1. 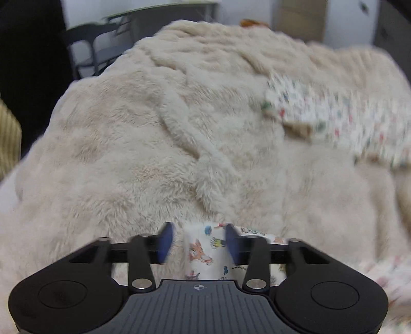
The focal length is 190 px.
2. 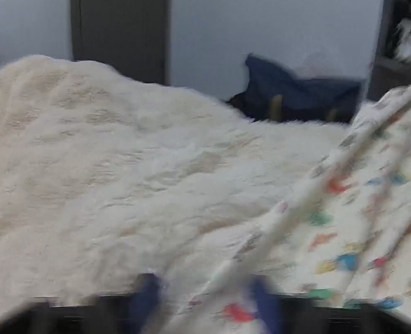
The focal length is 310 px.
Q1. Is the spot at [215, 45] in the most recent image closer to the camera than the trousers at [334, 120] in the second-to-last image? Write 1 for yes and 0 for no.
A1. 0

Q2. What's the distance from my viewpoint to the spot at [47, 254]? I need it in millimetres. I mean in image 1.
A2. ~142 millimeters.

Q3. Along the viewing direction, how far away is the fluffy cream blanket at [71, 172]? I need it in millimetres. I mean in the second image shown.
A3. ~273 millimeters.

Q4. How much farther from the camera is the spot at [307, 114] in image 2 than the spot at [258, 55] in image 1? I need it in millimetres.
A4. 781 millimeters.

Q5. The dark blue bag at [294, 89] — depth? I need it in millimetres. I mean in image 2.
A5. ~1220 millimeters.

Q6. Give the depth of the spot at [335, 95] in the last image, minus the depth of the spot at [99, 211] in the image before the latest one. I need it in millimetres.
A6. 1005 millimeters.

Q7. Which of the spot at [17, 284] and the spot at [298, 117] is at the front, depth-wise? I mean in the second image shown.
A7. The spot at [17, 284].

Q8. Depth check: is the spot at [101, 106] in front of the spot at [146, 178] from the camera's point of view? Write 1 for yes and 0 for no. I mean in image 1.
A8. 0

